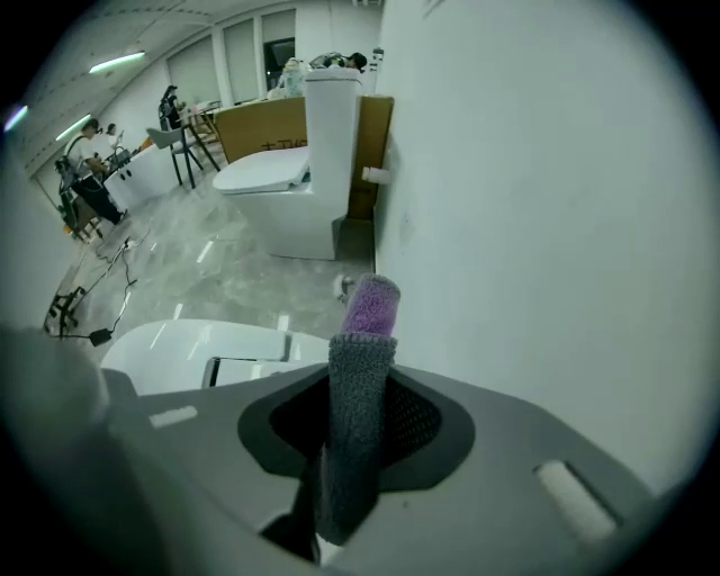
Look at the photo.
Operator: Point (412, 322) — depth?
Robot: approximately 29.5 centimeters
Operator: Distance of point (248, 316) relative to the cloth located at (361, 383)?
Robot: approximately 77.9 centimeters
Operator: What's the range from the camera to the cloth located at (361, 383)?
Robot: approximately 7.9 centimeters
